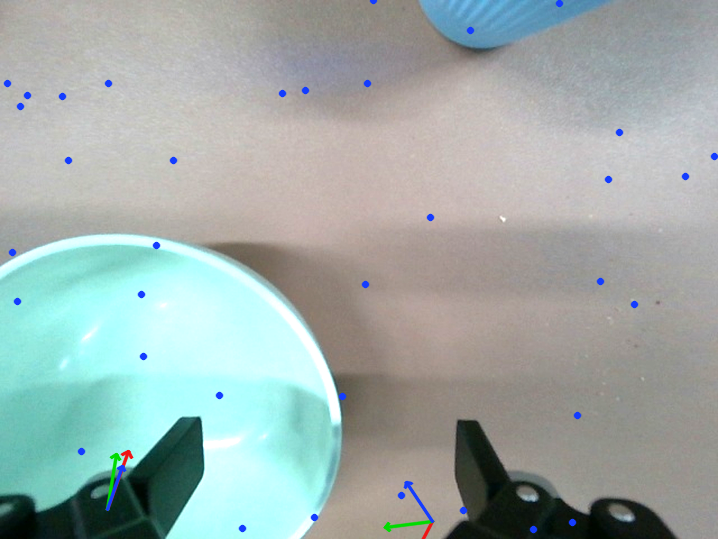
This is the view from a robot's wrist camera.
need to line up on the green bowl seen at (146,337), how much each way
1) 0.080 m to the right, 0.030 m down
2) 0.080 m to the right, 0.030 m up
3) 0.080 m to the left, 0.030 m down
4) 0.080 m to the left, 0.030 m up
4
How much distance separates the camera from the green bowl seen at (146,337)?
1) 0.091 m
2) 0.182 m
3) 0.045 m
2
